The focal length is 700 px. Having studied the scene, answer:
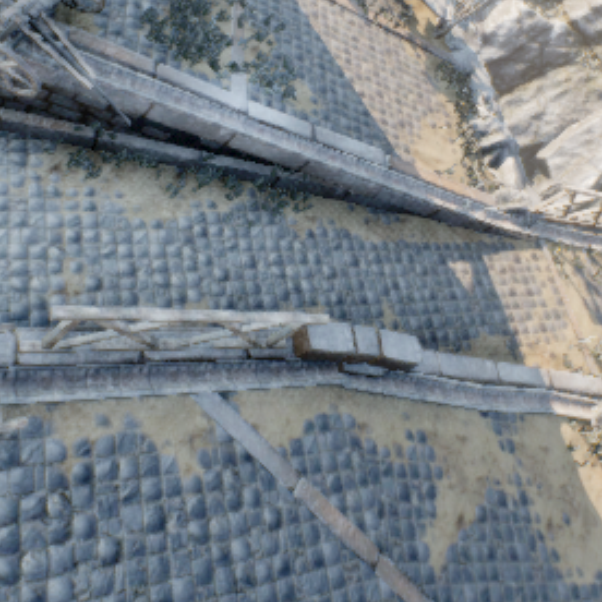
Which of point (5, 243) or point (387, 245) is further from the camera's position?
point (387, 245)

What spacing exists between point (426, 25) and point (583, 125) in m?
17.8

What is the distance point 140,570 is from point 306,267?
5.61 m

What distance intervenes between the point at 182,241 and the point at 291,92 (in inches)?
124

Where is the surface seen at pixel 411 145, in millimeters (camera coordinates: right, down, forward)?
(2195, -3152, 13526)

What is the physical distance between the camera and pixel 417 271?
13.1m

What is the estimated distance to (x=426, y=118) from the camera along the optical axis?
14.2m

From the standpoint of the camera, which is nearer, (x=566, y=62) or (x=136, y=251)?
(x=136, y=251)

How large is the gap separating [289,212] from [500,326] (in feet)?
15.2

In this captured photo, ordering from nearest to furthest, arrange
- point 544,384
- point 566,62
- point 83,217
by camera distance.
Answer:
point 83,217, point 544,384, point 566,62

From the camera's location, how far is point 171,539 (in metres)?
8.05

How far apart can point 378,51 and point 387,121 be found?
76.6 inches

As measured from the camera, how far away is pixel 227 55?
37.0 feet

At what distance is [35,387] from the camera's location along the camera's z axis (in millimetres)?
7662

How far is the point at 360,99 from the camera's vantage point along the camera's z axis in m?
13.1

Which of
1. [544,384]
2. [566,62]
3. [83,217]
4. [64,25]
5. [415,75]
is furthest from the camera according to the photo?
[566,62]

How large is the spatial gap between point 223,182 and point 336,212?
2218 millimetres

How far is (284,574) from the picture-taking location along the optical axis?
8.72 meters

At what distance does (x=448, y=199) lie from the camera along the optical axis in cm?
1351

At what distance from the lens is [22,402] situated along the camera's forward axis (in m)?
7.48

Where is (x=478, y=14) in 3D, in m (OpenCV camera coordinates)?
(8.74, -14.08, 32.02)

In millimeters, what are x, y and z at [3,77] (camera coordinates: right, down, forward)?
(-3936, -2971, 8837)

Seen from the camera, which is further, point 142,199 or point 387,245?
point 387,245
